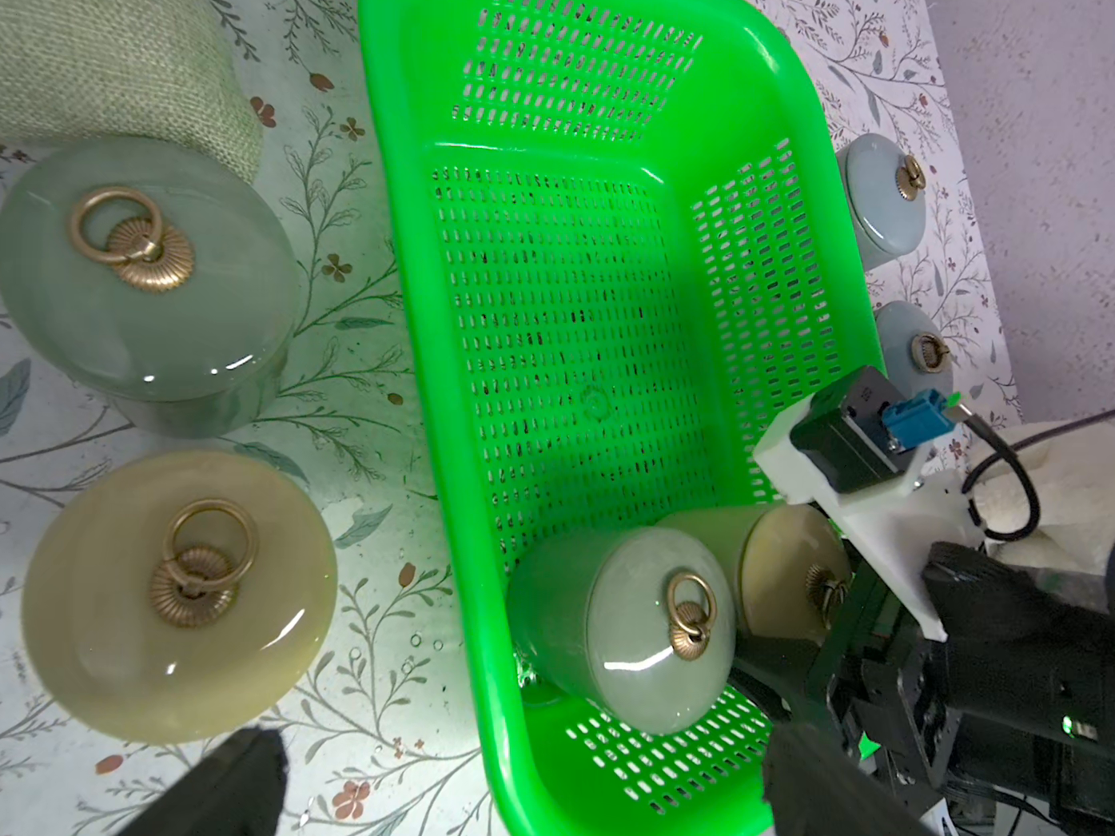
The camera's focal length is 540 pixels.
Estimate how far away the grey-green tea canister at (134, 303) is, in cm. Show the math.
Actual size ~ 7.7 cm
Opposite edges: (78, 381), (231, 172)
Size in pixels = sqrt((231 - 78)**2 + (381 - 172)**2) = 259 px
Depth = focal length * actual size / size in pixels = 540 * 7.7 / 259 = 16.1 cm
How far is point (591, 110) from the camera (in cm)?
31.6
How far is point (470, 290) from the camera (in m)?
0.297
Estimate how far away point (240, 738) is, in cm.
8.5
